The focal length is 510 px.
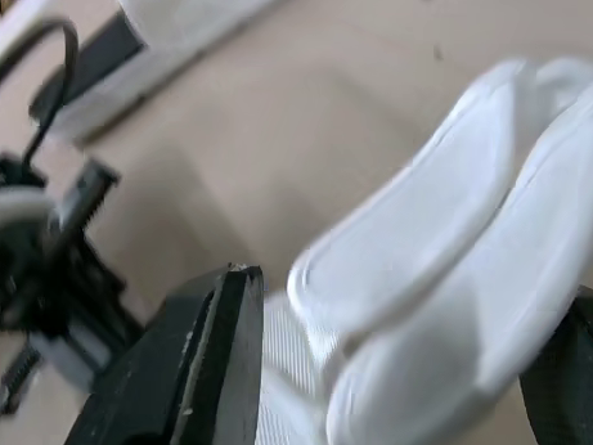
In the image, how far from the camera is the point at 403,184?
5.31 inches

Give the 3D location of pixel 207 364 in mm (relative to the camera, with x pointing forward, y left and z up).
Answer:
(65, 11, -18)

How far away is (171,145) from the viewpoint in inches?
11.30

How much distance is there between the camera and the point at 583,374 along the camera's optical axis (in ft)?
0.216

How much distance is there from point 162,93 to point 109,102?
0.046 meters

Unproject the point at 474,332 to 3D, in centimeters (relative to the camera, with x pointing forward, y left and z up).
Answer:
(7.5, -2.7, -1.7)

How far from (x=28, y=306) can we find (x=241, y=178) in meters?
0.100

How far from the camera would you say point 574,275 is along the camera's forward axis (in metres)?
0.070

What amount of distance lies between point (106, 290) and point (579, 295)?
0.188 meters

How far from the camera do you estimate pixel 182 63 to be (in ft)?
1.074

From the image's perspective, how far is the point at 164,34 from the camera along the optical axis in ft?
1.087

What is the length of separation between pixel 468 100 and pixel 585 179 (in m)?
0.069

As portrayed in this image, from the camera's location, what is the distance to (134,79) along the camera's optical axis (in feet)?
1.115

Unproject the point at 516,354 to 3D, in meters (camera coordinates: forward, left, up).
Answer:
(0.070, -0.031, -0.019)

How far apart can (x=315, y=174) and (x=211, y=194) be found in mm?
58

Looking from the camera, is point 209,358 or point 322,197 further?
point 322,197

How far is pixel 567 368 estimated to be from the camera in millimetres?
68

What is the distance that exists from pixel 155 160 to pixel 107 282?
0.092 m

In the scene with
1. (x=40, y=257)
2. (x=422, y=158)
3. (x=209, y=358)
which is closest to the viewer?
(x=209, y=358)

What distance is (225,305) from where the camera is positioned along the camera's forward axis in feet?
0.248

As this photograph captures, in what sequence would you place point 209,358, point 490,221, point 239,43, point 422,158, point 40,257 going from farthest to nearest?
point 239,43 → point 40,257 → point 422,158 → point 490,221 → point 209,358

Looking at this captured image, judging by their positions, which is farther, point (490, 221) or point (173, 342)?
point (490, 221)

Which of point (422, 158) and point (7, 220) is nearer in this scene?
point (422, 158)
